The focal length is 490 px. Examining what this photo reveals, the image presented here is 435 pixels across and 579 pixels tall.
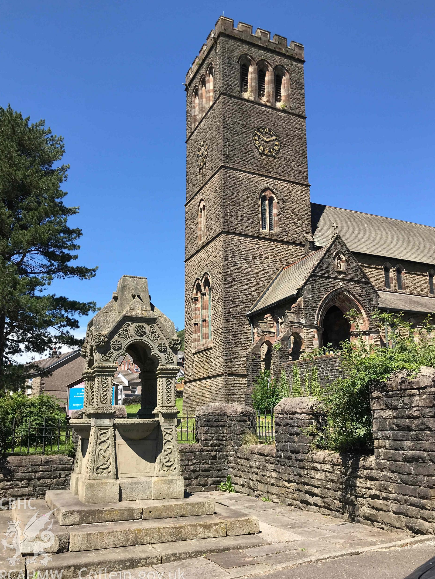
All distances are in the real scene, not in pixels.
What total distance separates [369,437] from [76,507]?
458cm

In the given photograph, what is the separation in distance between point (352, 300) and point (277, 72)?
15873 mm

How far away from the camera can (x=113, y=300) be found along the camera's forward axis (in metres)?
8.50

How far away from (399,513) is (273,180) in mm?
23124

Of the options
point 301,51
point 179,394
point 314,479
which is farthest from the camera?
point 179,394

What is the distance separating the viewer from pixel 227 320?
2489 centimetres

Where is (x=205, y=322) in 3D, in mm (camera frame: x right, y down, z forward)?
(-665, 1840, 27453)

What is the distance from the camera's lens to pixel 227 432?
41.2 feet

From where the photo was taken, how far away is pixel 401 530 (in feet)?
22.0

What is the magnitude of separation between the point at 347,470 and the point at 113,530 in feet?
12.6

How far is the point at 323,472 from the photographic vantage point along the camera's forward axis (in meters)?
8.51

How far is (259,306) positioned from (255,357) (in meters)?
2.59

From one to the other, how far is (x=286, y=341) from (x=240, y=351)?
3.87 metres

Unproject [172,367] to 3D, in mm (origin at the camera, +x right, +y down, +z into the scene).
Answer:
(-742, 1295, 8133)

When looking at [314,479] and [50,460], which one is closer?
[314,479]

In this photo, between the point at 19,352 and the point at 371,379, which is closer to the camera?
the point at 371,379

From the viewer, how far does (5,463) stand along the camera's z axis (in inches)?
395

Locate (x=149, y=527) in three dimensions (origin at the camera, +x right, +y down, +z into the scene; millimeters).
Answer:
(-875, 3072, 6325)

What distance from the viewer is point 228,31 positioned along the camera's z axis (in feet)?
93.1

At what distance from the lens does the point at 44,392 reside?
39.5 meters

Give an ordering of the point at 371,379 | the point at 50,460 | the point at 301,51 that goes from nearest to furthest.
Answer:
1. the point at 371,379
2. the point at 50,460
3. the point at 301,51

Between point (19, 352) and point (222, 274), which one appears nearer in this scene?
point (19, 352)

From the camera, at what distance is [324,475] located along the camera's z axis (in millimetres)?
8478
